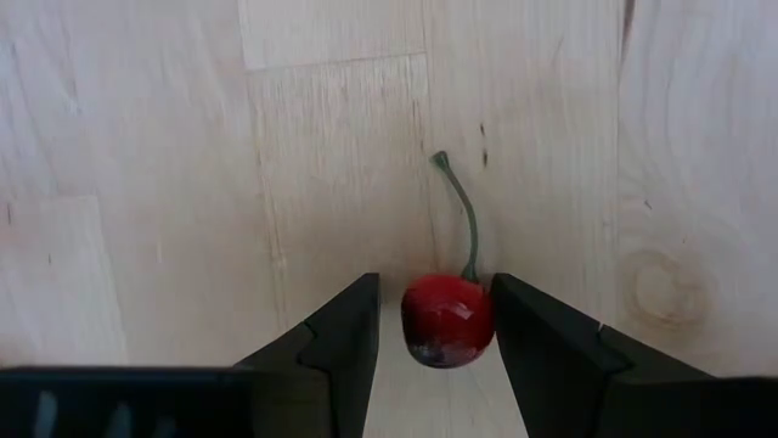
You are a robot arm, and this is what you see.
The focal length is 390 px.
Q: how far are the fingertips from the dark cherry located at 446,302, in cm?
2.1 cm in a straight line.
